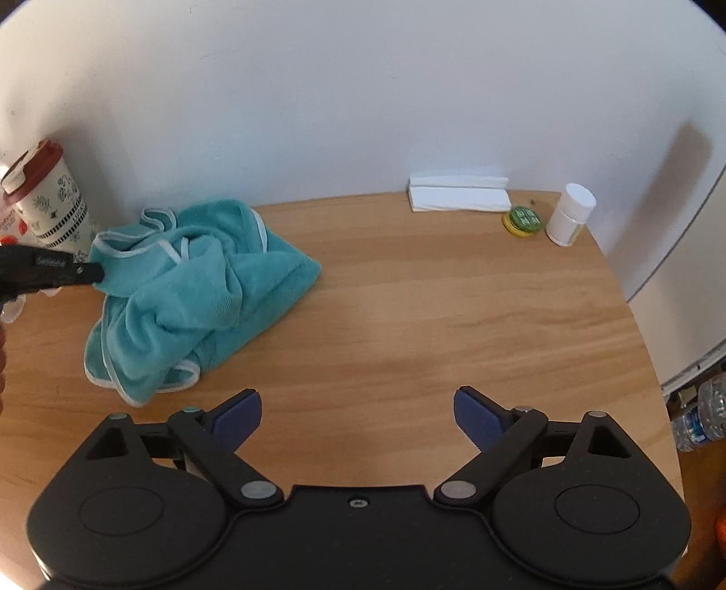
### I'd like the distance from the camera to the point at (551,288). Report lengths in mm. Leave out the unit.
310

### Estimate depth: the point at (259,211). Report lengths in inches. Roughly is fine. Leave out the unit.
15

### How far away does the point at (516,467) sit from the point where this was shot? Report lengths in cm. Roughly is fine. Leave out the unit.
6

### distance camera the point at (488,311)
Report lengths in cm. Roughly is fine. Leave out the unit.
30

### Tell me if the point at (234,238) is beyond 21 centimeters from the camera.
yes

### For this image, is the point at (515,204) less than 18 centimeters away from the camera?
no

